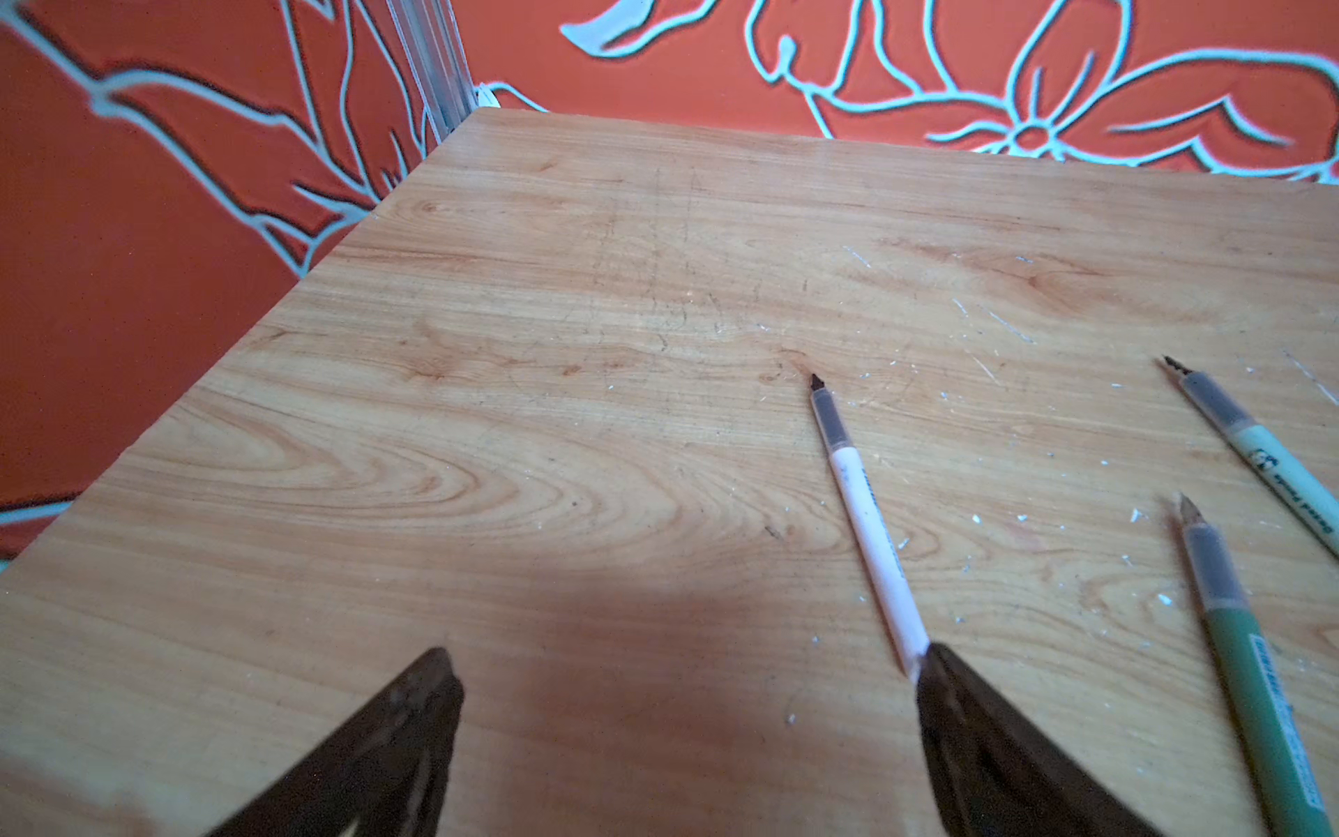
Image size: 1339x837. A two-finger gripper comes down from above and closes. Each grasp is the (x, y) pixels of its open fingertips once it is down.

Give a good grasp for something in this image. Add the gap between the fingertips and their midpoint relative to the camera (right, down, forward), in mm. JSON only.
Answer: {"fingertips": [[814, 504], [891, 495]], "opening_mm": 32, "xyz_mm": [69, 37, 189]}

